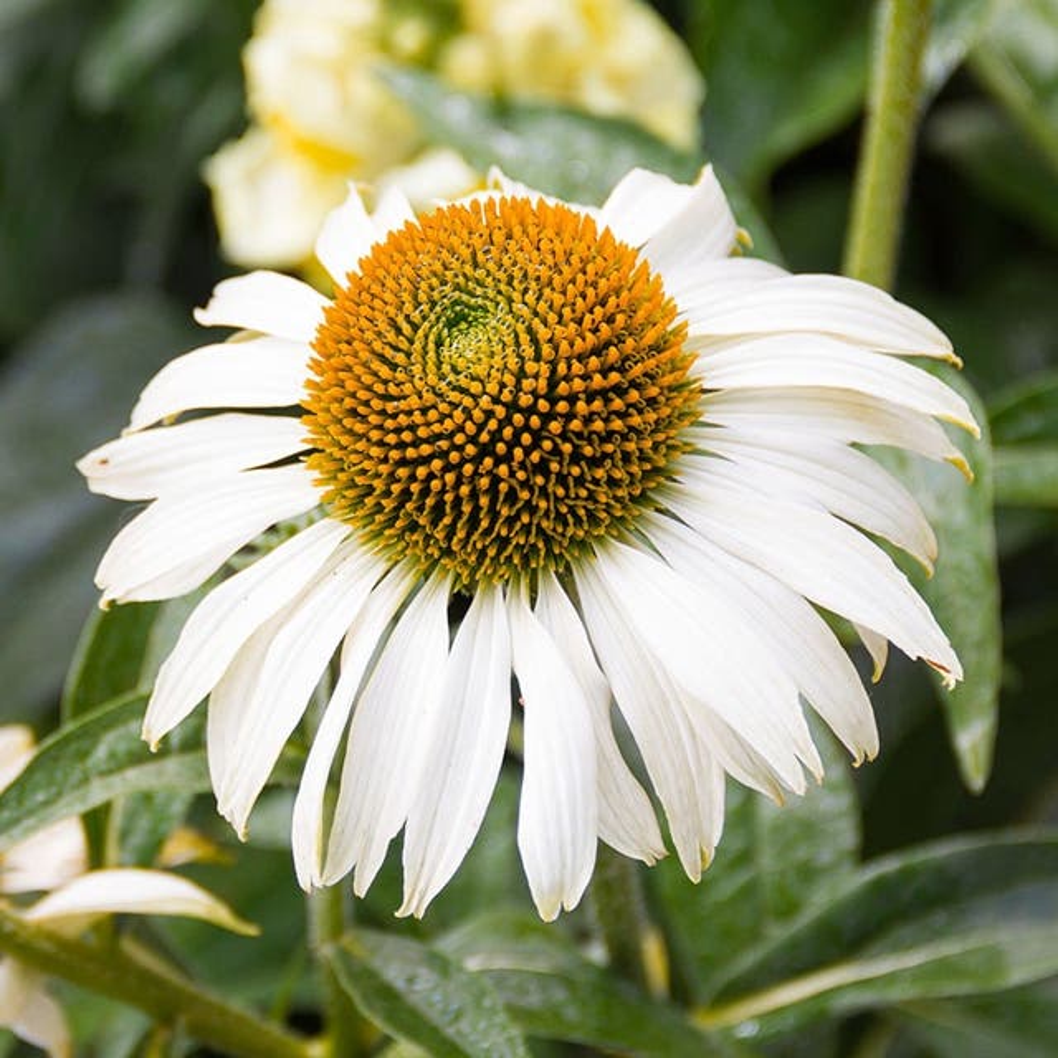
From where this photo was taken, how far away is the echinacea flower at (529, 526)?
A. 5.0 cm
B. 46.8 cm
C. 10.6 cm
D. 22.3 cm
D.
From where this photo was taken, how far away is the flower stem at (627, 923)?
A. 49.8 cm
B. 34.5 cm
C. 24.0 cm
C.
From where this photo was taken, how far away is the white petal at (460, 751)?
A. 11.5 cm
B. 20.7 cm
B.
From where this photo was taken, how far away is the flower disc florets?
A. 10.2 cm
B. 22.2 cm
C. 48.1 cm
B.
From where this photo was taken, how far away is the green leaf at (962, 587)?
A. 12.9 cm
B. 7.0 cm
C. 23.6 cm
C.
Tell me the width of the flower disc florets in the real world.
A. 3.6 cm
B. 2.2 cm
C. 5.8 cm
A.
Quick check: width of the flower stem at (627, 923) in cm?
0.5 cm
